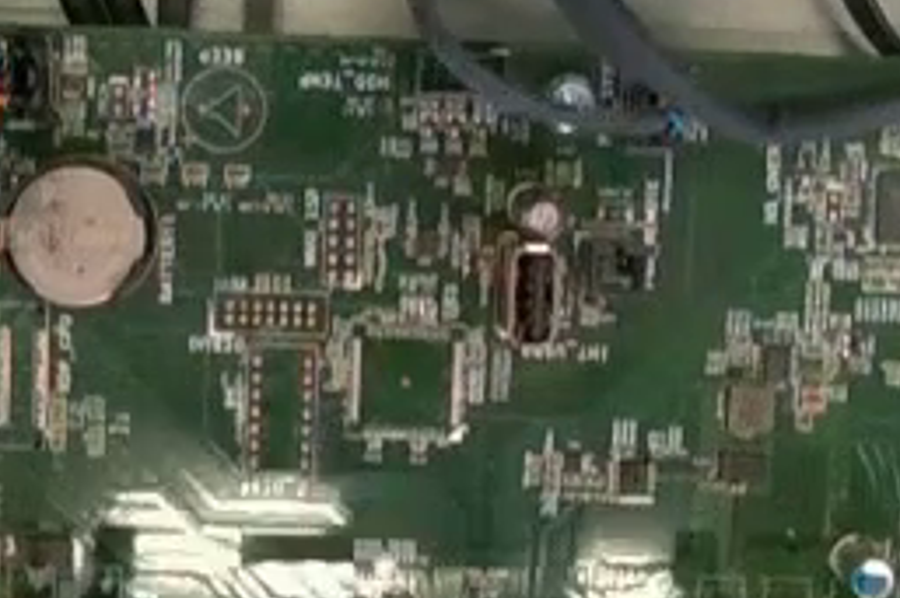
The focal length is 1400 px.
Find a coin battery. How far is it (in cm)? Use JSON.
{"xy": [78, 232], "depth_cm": 19.9}
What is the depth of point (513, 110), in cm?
19.8
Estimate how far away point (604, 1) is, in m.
0.148
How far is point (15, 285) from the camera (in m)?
0.205
